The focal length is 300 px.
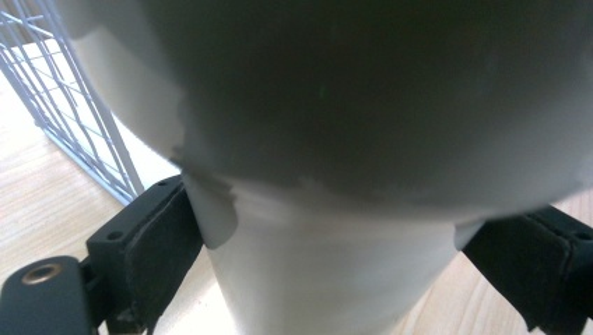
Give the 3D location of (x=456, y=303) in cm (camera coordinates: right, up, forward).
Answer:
(9.1, -7.7, 16.9)

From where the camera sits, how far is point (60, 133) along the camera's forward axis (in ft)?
0.784

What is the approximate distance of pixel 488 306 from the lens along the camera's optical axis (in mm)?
169

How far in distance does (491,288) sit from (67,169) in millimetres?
301

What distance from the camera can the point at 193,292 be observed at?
165 millimetres

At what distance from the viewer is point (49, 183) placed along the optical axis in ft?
0.712

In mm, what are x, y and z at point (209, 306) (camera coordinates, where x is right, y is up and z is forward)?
(-46, -74, 160)

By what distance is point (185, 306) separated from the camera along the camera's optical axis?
0.159 meters

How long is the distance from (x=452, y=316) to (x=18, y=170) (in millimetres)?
308

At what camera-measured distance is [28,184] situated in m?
0.214

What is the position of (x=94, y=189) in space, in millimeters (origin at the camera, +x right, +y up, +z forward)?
(-144, -16, 215)

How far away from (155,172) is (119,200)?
0.033 metres

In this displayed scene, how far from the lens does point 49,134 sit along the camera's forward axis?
0.251 metres

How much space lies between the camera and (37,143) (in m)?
0.248

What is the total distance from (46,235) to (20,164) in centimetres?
8.4

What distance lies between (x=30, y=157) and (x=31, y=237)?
87 mm

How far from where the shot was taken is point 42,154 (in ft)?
0.784
